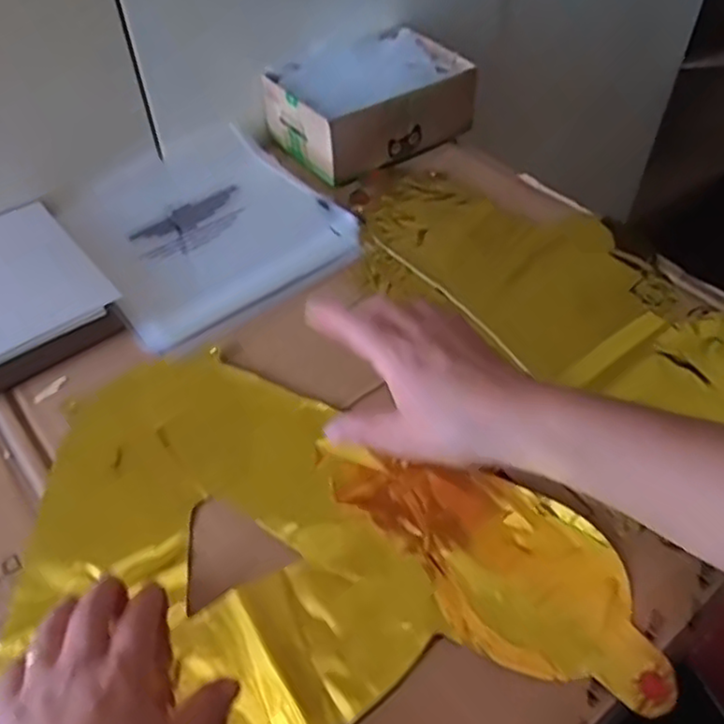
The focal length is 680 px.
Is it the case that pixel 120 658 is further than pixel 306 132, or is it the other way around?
pixel 306 132

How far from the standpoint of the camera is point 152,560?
427 mm

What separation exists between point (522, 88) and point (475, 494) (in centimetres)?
97.6

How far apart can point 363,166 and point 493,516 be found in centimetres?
38.5

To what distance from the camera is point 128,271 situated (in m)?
0.59

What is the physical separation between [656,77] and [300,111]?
2.394ft

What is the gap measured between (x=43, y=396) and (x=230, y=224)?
0.23 meters

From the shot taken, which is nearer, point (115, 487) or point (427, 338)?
point (427, 338)

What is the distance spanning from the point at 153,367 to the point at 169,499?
0.387 feet

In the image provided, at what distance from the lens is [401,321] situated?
0.41 metres

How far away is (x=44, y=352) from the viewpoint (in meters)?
0.54

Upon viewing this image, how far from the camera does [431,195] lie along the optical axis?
0.65 meters

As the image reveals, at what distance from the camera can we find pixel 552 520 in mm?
435

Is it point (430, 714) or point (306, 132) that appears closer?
point (430, 714)

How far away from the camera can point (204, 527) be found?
1.433 feet

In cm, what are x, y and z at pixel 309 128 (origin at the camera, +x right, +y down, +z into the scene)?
(-5.1, -22.7, 66.5)

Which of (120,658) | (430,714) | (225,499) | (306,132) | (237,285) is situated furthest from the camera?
(306,132)

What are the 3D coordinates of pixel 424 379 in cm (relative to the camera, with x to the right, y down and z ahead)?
(3.5, 1.0, 38.1)

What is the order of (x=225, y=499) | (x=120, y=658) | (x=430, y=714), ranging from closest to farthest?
(x=120, y=658) → (x=430, y=714) → (x=225, y=499)

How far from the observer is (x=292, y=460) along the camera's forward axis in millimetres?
465

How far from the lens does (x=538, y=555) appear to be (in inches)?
16.79

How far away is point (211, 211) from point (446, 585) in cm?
41.2

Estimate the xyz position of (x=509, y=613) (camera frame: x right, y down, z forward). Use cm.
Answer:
(8.7, 14.9, 40.5)
